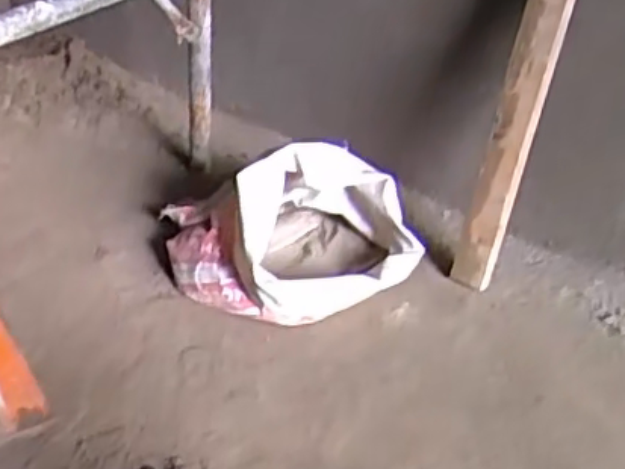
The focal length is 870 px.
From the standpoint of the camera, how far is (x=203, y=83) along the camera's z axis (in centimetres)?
162.8

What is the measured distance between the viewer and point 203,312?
1427 mm

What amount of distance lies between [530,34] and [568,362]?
1.694 feet

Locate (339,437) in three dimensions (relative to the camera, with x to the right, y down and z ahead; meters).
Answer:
(0.039, 0.292, 1.250)

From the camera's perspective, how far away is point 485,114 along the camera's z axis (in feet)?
6.197

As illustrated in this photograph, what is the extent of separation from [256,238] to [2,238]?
51.3 centimetres

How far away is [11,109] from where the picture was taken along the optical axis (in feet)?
6.307

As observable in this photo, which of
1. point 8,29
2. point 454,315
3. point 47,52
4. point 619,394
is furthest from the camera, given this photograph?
point 47,52

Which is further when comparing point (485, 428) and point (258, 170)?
point (258, 170)

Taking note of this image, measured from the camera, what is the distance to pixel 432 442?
1.254 metres

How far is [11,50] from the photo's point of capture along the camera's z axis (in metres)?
2.062

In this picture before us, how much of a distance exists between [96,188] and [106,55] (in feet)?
1.563

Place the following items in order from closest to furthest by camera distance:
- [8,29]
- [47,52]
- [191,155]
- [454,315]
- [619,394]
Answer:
[8,29] < [619,394] < [454,315] < [191,155] < [47,52]

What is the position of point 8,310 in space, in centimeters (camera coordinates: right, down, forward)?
(-51.5, 12.9, 145.6)

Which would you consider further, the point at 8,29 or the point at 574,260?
the point at 574,260

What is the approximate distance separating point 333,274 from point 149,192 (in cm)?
48.7

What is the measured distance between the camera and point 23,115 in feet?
6.290

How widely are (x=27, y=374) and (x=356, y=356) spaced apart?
1.656 feet

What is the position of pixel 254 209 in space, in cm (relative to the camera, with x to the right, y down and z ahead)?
(-9.4, -4.1, 142.2)

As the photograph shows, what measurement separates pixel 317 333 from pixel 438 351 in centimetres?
19.8

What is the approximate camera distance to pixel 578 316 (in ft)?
5.063

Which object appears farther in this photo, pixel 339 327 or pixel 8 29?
pixel 339 327

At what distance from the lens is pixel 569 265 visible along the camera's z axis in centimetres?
164.2
